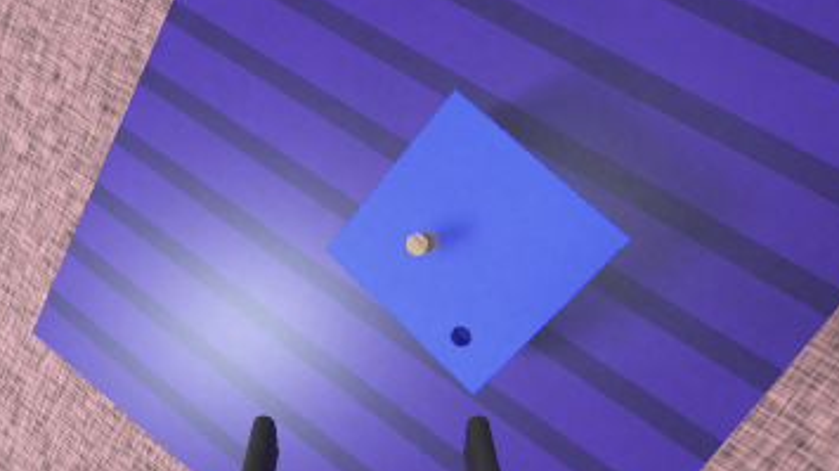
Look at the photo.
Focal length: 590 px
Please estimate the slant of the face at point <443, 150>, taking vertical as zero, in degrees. 90°
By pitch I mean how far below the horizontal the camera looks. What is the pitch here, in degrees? 74°
